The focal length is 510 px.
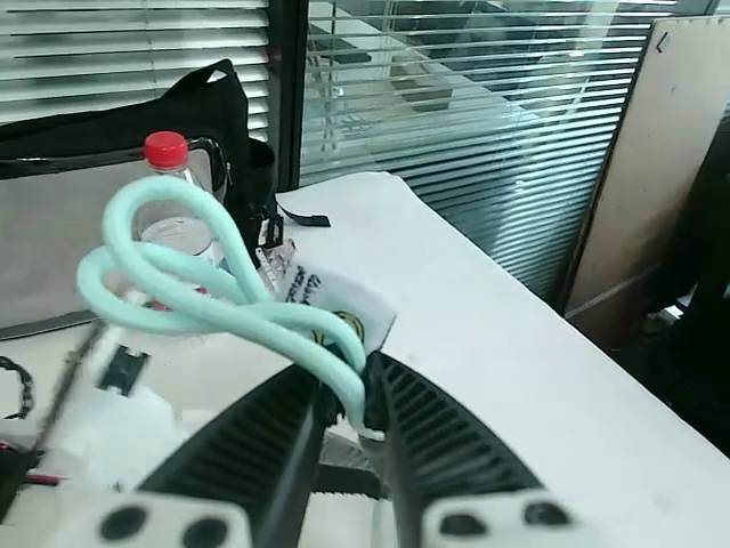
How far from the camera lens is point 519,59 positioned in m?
0.94

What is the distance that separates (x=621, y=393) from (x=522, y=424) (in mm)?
124

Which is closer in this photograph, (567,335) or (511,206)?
(567,335)

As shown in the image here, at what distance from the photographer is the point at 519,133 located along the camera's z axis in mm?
1040

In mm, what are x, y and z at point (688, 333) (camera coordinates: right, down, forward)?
(438, 84, 723)

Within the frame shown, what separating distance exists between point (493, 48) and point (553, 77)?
18.2cm

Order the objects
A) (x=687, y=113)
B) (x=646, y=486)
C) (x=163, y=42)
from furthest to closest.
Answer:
1. (x=687, y=113)
2. (x=163, y=42)
3. (x=646, y=486)

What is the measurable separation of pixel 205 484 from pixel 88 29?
66.1 centimetres

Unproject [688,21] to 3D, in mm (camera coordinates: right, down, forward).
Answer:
(565, -456, 925)

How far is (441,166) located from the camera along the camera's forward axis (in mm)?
982

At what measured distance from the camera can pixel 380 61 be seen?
31.60 inches

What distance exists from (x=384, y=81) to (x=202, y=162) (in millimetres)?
404

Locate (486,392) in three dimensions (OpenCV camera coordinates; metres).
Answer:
(0.113, 0.120, 0.524)

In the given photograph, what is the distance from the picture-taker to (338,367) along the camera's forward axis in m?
0.12

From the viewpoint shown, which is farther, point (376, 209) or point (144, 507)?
point (376, 209)

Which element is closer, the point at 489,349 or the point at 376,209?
the point at 489,349

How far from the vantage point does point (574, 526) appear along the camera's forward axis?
0.07 metres

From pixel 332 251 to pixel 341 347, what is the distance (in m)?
0.55

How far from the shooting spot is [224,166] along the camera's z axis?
551 millimetres

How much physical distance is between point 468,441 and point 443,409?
0.01 m

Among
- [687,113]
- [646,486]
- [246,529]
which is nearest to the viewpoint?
[246,529]

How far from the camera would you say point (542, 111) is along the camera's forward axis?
1.04 m

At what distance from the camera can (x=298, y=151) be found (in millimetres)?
777
